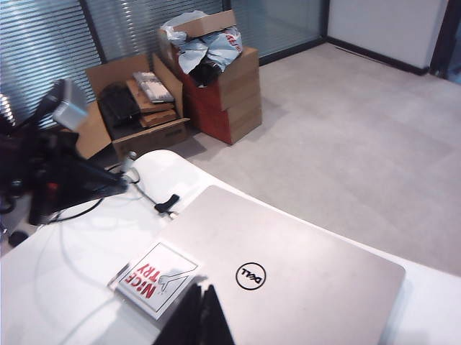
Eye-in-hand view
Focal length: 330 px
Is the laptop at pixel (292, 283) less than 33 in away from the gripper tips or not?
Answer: Yes.
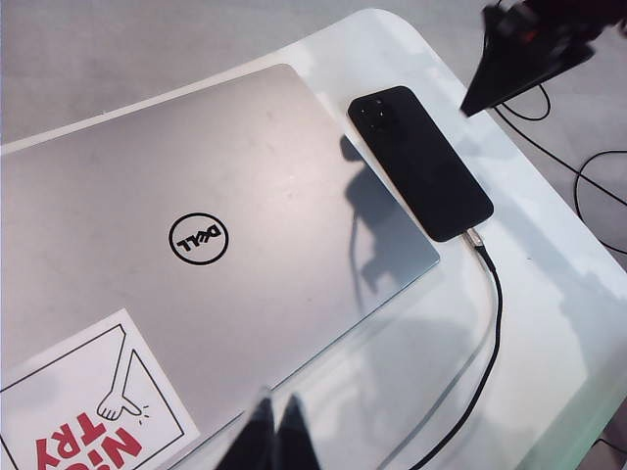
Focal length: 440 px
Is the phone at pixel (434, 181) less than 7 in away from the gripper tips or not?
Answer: No.
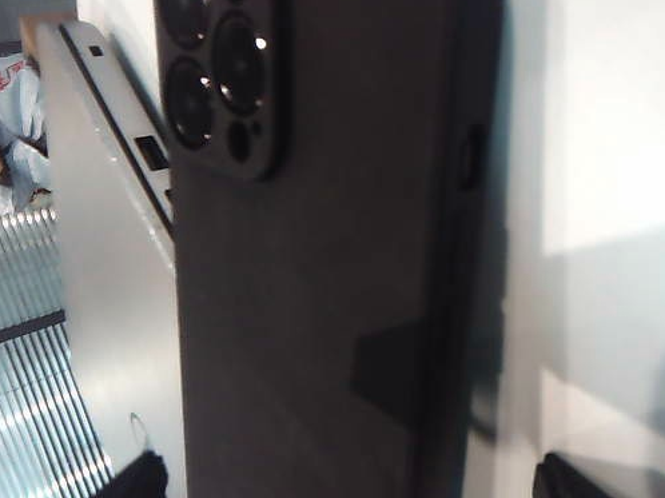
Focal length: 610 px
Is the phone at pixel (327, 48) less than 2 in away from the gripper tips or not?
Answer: No.
